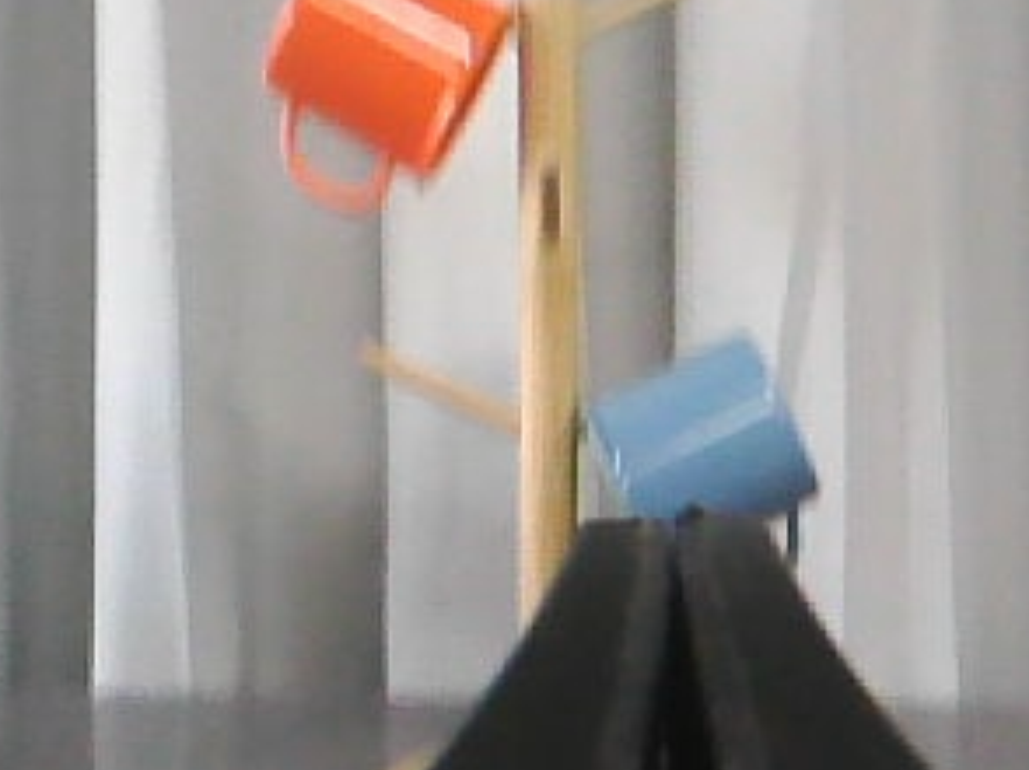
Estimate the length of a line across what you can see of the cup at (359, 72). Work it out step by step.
True size: about 7.0 cm
Opposite edges: (274, 30), (459, 122)
Apparent size = sqrt((459 - 274)^2 + (122 - 30)^2) = 207 px
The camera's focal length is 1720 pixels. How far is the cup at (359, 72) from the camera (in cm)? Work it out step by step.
Depth = focal length * true size / apparent size = 1720 * 7.0 / 207 = 58.2 cm
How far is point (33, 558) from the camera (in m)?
0.81
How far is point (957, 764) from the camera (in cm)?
68.4
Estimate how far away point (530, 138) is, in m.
0.60
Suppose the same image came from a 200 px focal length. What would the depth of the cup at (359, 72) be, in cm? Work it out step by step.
Depth = focal length * true size / apparent size = 200 * 7.0 / 207 = 6.8 cm
